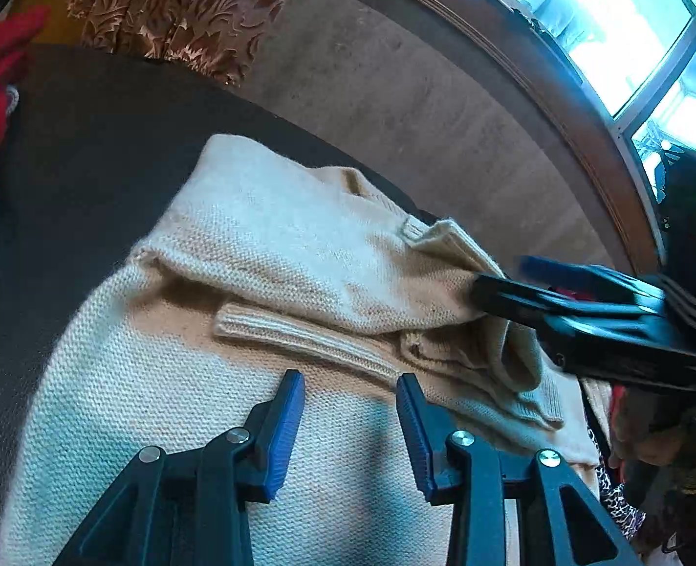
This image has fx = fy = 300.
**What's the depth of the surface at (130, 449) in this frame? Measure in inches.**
2.6 in.

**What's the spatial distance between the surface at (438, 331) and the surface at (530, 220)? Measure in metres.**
Approximately 0.618 m.

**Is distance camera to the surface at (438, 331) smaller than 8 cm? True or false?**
false

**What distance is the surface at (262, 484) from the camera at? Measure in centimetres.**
Roughly 5.9 cm.

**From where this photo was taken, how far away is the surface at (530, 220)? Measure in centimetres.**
That's 60.8 cm.

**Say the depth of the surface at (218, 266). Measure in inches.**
The surface at (218, 266) sits about 4.2 in away.

